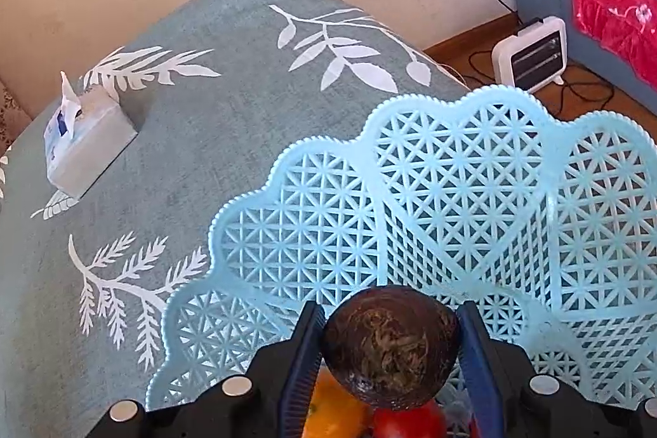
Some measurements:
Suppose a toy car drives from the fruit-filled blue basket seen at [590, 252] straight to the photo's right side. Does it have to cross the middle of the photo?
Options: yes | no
no
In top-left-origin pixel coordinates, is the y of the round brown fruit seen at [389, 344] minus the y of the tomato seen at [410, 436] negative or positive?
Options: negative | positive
negative
